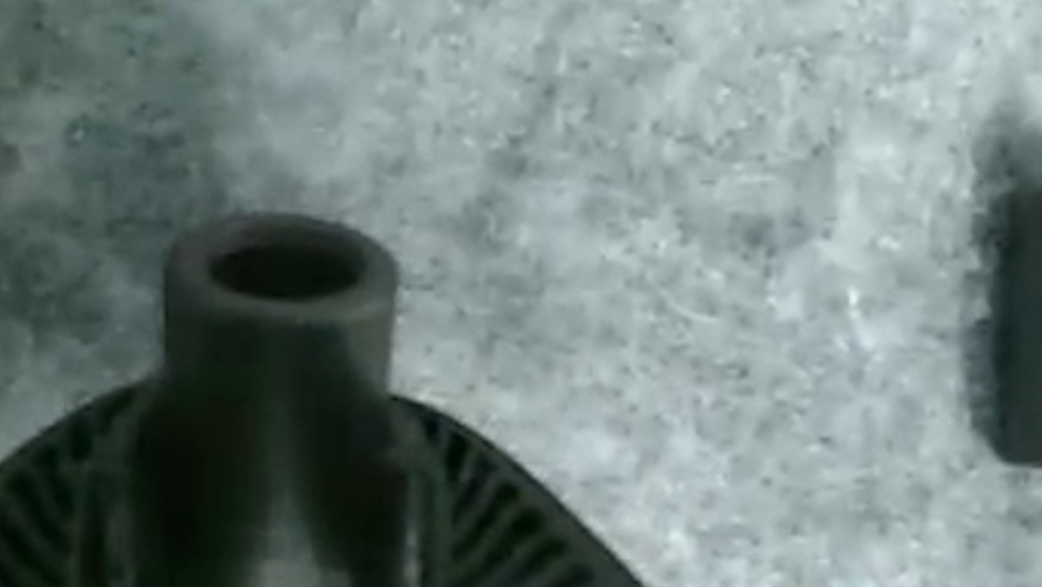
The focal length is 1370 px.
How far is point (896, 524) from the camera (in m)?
0.164
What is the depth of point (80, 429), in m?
0.113
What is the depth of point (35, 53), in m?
0.153
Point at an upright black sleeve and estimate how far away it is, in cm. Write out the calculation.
Location: (276, 429)
Endpoints: (129, 450), (417, 450)
Size in pixels = 417 - 129 = 288 px
Real size ~ 2.3 cm
Depth = focal length * real size / size in pixels = 1370 * 2.3 / 288 = 10.9 cm
